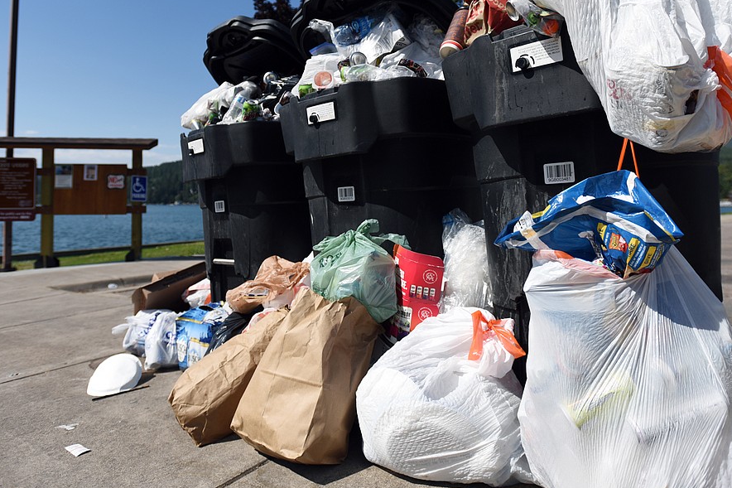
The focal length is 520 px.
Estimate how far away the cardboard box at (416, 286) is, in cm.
211.5
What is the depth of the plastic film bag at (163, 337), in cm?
285.2
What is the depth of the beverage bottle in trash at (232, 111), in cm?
329.1
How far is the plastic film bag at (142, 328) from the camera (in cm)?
310.2
